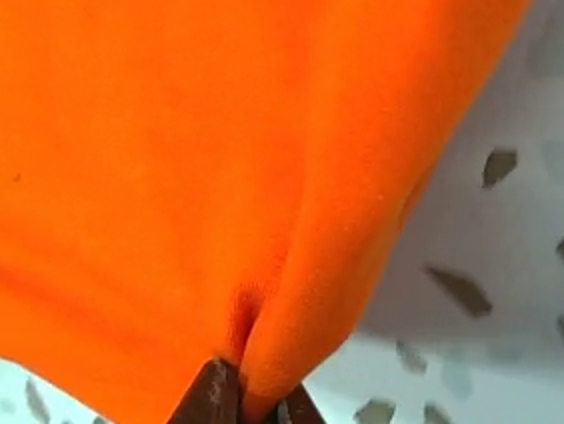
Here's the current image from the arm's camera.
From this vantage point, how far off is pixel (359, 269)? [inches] approximately 5.7 inches
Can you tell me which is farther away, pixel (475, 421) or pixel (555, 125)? pixel (475, 421)
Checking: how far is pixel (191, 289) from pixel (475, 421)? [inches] approximately 3.0 inches
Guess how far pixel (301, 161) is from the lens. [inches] approximately 6.7 inches
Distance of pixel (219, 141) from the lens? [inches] approximately 7.4 inches
